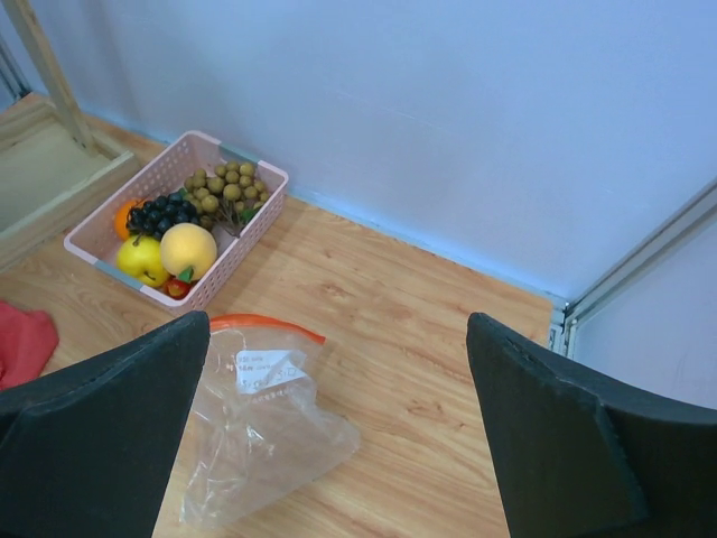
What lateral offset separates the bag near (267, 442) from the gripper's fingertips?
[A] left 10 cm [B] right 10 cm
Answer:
[A]
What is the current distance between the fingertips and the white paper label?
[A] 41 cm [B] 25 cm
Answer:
[A]
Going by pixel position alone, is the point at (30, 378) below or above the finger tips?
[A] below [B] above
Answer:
[A]
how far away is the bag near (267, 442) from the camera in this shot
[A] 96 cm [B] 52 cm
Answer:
[B]
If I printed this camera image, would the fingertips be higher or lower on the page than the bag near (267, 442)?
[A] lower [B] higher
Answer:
[B]
